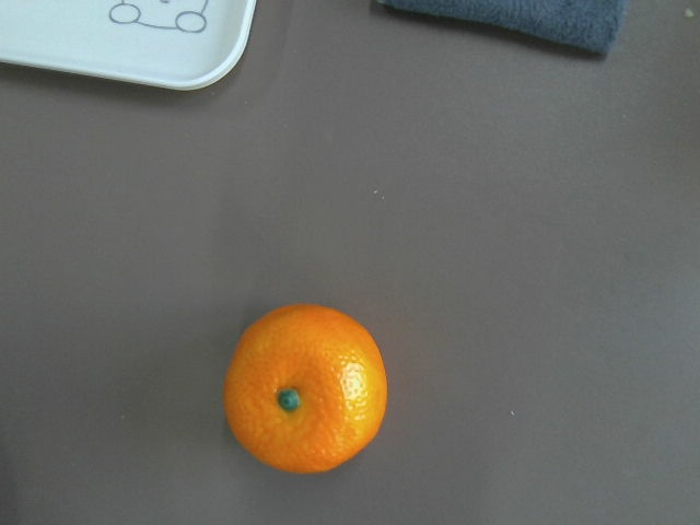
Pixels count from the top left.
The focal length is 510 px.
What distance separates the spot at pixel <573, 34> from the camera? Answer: Estimated at 24.6 cm.
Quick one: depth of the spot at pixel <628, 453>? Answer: 23.5 cm or so.
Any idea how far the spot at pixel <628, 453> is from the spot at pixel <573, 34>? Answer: Roughly 20.1 cm in a straight line.
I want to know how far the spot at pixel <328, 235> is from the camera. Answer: 26.4 cm, roughly.
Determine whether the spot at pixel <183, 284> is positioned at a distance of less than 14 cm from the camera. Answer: no
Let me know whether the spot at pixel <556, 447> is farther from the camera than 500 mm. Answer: no
